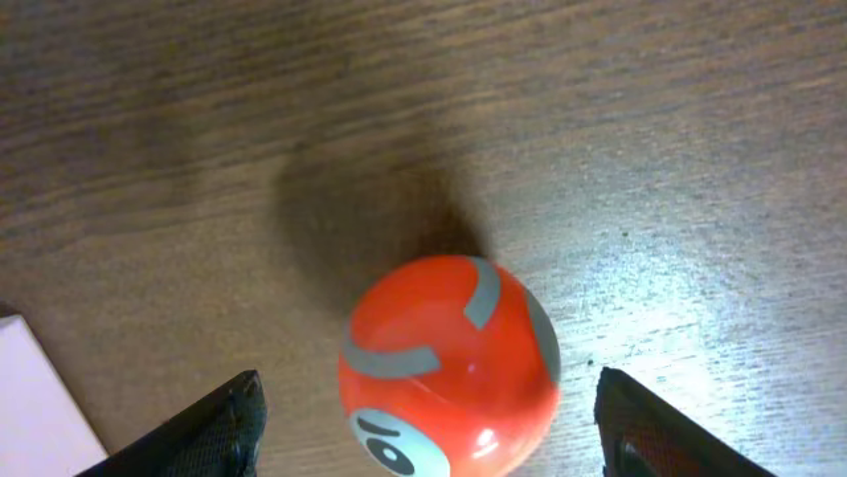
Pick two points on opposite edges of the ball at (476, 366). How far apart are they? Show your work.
True size ≈ 5.4 cm
Endpoints: (339, 366), (559, 366)
Apparent size = 559 - 339 = 220 px
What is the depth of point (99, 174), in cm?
13.5
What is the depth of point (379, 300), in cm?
10.4
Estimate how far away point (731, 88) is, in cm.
12.4
